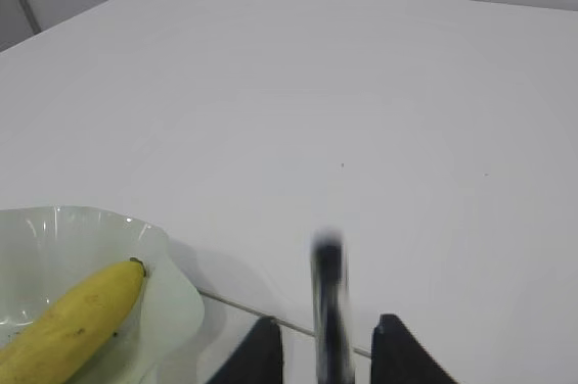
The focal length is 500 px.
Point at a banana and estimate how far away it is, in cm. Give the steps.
Pixel: (55, 346)
Opposite edges: (43, 314), (85, 361)
Size in pixels = √((85 - 43)² + (361 - 314)²) = 63 px
Actual size ≈ 3.4 cm
Distance from the camera = focal length × actual size / size in pixels = 500 × 3.4 / 63 = 27.0 cm
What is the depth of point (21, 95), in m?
0.573
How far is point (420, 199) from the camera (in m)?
0.389
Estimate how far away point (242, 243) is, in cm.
36.6
